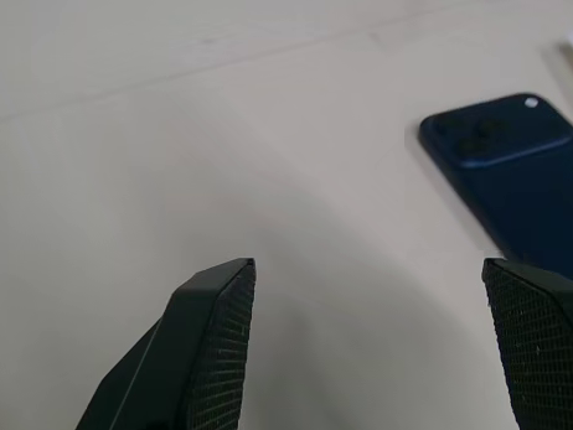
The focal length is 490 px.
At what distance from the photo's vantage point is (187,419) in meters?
0.061

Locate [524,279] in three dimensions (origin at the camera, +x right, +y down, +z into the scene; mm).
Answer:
(41, 11, 81)

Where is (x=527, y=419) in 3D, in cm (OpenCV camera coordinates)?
(4.1, 3.5, 7.8)

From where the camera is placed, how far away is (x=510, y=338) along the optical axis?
8.6 cm

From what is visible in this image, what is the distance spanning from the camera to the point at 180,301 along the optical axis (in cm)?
7.6

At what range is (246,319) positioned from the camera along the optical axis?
0.304 feet

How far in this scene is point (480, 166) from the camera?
0.211 metres

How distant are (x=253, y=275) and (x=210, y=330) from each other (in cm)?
3.4

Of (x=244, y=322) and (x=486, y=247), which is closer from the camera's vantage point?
(x=244, y=322)

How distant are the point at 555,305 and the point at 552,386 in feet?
0.040

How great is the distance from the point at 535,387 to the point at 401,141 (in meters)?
0.180

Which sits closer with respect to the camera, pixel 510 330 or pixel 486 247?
pixel 510 330

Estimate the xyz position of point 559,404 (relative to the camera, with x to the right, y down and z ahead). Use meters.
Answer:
(0.040, 0.028, 0.067)

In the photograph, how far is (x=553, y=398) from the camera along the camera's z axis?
0.069 m

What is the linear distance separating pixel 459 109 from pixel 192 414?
0.697 ft

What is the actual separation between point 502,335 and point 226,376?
0.054 meters

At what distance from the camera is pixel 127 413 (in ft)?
0.200

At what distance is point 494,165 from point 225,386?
177 mm

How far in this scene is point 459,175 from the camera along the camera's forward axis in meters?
0.210

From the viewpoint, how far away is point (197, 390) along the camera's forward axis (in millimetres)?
64
